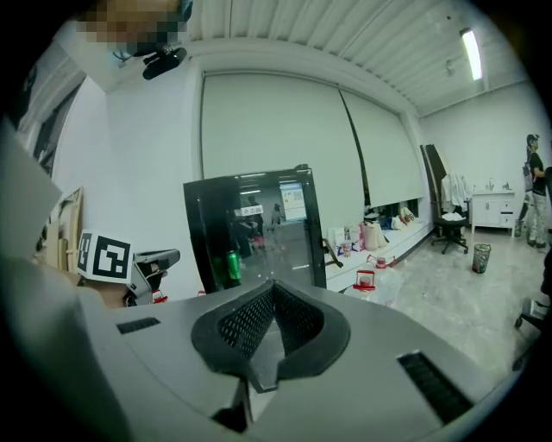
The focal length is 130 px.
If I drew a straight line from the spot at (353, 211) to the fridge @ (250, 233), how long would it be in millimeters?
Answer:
1364 mm or so.
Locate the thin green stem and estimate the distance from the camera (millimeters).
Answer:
I don't see the thin green stem anywhere in the frame.
